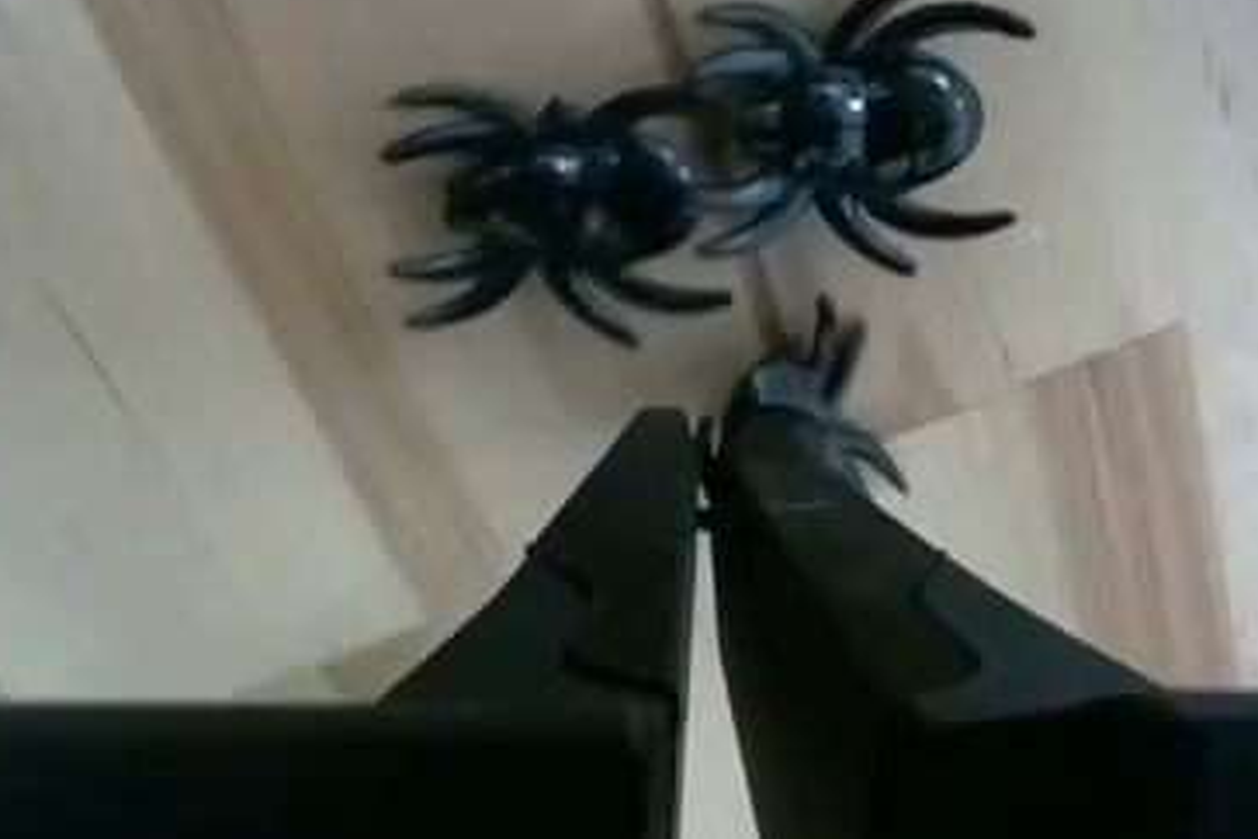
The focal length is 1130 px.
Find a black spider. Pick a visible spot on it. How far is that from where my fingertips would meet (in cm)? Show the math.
Where the fingertips would meet: pixel (724, 477), depth ≈ 10.9 cm
Black spider: pixel (854, 112), depth ≈ 10.1 cm
Ahead = object depth - fingertip depth = 10.1 - 10.9 = -0.8 cm
Right of the fingertips ≈ 1.1 cm
Down from the fingertips ≈ -3.4 cm
Distance = √(ahead² + right² + down²) = √((-0.8)² + 1.1² + (-3.4)²) = 3.7 cm
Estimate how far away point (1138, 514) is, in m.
0.13
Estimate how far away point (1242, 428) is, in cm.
12.5
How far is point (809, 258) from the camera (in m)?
0.11
